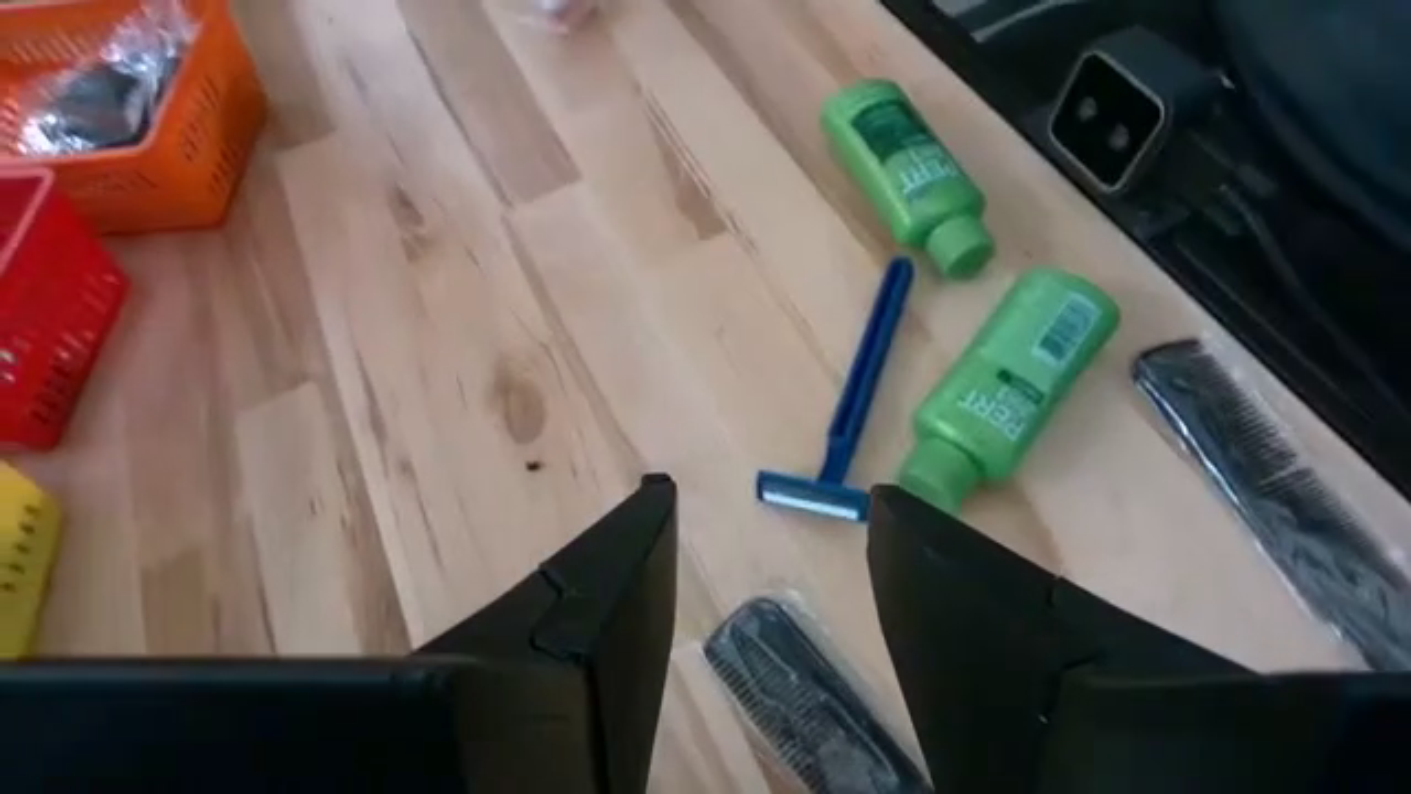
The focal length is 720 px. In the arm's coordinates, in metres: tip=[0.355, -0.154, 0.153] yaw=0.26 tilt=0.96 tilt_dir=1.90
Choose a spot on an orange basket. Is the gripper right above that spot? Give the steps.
Orange basket: pixel (155, 186)
Going straight down, the gripper lands at: (788, 719)
Offset right in the picture ≈ -0.273 m
Offset up in the picture ≈ 0.219 m
Picture right, in the arm's axes = (cos(yaw), sin(yaw)) = (cos(0.26), sin(0.26)) = (0.966, 0.257)
Picture up, in the arm's axes = (-sin(yaw), cos(yaw)) = (-0.257, 0.966)
Move = offset right × picture right + offset up × picture up = -0.273 × (0.966, 0.257) + 0.219 × (-0.257, 0.966) = (-0.320, 0.141) m
Target = tip + move = (0.355, -0.154) + (-0.320, 0.141) = (0.035, -0.013) m
Length of the move = √((-0.320)² + 0.141²) = 0.350 m
Lined up (within 0.02 m)? 0.350 ≥ 0.02, so no
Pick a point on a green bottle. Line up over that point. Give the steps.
Green bottle: pixel (982, 415)
Going straight down, the gripper lands at: (788, 719)
Offset right in the picture ≈ 0.072 m
Offset up in the picture ≈ 0.087 m
Picture right, in the arm's axes = (cos(yaw), sin(yaw)) = (cos(0.26), sin(0.26)) = (0.966, 0.257)
Picture up, in the arm's axes = (-sin(yaw), cos(yaw)) = (-0.257, 0.966)
Move = offset right × picture right + offset up × picture up = 0.072 × (0.966, 0.257) + 0.087 × (-0.257, 0.966) = (0.047, 0.103) m
Target = tip + move = (0.355, -0.154) + (0.047, 0.103) = (0.402, -0.051) m
Length of the move = √(0.047² + 0.103²) = 0.113 m
Lined up before the move (within 0.02 m)? 0.113 ≥ 0.02, so no
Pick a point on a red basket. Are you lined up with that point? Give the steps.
Red basket: pixel (60, 276)
Going straight down, the gripper lands at: (788, 719)
Offset right in the picture ≈ -0.297 m
Offset up in the picture ≈ 0.169 m
Picture right, in the arm's axes = (cos(yaw), sin(yaw)) = (cos(0.26), sin(0.26)) = (0.966, 0.257)
Picture up, in the arm's axes = (-sin(yaw), cos(yaw)) = (-0.257, 0.966)
Move = offset right × picture right + offset up × picture up = -0.297 × (0.966, 0.257) + 0.169 × (-0.257, 0.966) = (-0.330, 0.087) m
Target = tip + move = (0.355, -0.154) + (-0.330, 0.087) = (0.025, -0.067) m
Length of the move = √((-0.330)² + 0.087²) = 0.341 m
Lined up (within 0.02 m)? 0.341 ≥ 0.02, so no
